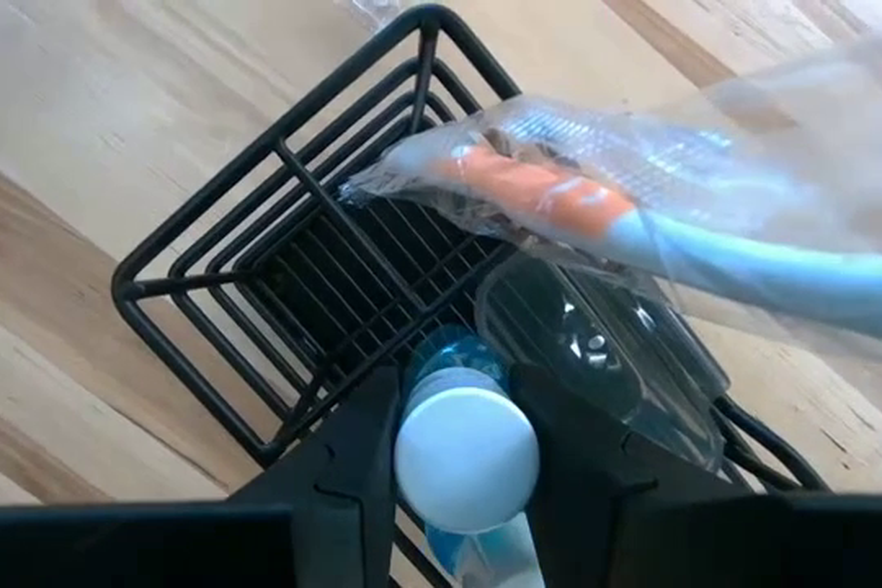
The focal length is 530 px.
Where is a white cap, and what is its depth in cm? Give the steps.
Position in the image: (466, 443)
Edges: (466, 387), (466, 533)
Apparent size = 533 − 387 = 146 px
Actual size ≈ 2.2 cm
Distance = focal length × actual size ÷ apparent size = 530 × 2.2 ÷ 146 = 8.0 cm
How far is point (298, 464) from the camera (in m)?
0.07
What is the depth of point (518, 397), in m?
0.09
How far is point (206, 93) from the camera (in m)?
0.17
